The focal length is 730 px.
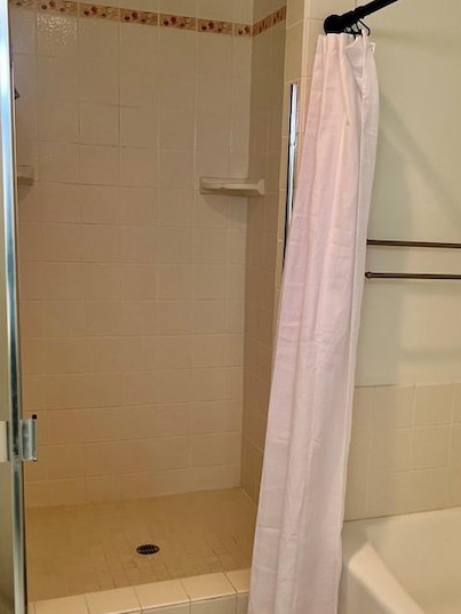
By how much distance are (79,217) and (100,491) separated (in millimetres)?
1135

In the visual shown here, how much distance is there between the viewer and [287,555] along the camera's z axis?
2027 millimetres

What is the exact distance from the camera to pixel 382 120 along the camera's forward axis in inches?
85.6

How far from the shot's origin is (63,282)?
2.92 meters

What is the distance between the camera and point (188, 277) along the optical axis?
307 cm

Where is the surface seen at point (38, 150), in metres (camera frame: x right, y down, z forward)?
(-0.72, -0.58, 2.83)

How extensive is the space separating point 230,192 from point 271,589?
1.58 m

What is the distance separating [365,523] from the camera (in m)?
2.27

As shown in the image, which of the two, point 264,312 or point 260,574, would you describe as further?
point 264,312

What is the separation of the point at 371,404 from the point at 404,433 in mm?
166

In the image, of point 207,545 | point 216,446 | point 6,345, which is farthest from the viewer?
point 216,446

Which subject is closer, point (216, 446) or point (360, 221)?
point (360, 221)

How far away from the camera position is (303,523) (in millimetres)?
2036

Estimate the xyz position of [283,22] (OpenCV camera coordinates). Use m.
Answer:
(0.19, -1.02, 2.68)

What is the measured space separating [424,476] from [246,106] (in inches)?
64.7

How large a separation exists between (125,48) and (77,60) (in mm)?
187

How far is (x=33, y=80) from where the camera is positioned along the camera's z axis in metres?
2.79

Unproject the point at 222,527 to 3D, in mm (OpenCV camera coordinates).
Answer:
(-32, 879, 2851)

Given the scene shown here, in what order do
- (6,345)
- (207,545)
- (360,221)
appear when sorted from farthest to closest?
(207,545)
(360,221)
(6,345)

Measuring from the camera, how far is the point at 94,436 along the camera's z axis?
3.04 m

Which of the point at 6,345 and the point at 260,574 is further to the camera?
the point at 260,574

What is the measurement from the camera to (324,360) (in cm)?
199

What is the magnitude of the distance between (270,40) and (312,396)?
58.1 inches
